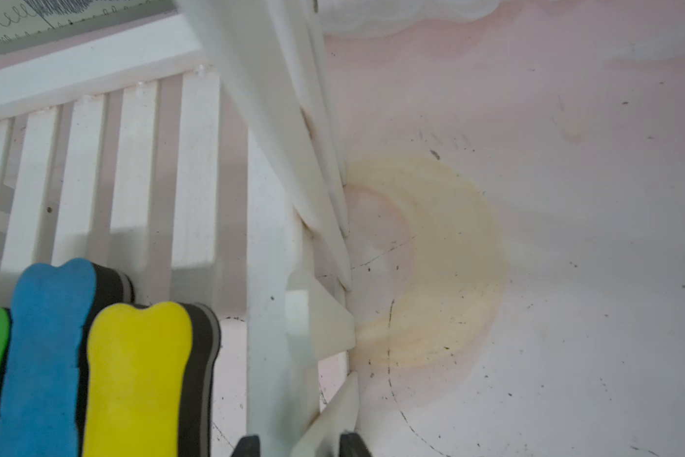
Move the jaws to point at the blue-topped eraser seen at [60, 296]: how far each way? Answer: left 8.5 centimeters, up 2.6 centimeters
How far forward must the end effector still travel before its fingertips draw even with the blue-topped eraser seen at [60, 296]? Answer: around 3.7 centimeters
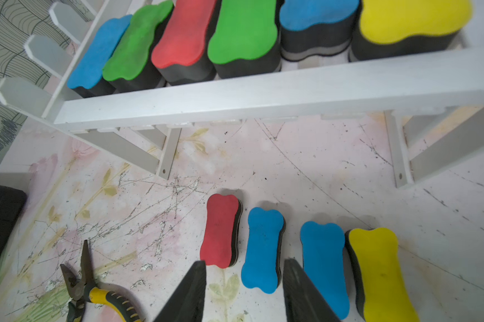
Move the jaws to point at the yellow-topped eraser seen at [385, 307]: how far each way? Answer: right 11.0 centimeters, down 7.0 centimeters
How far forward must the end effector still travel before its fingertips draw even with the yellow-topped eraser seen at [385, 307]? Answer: around 2.1 centimeters
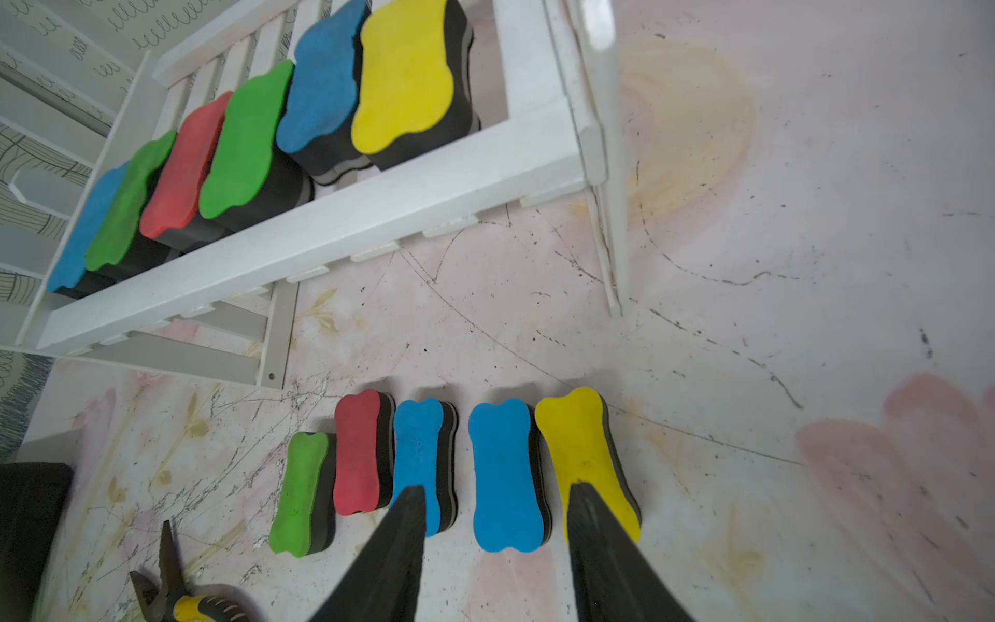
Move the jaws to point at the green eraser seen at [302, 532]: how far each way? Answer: left 12.4 centimeters, down 13.6 centimeters
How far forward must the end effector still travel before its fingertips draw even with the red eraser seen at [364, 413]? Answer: around 12.0 centimeters
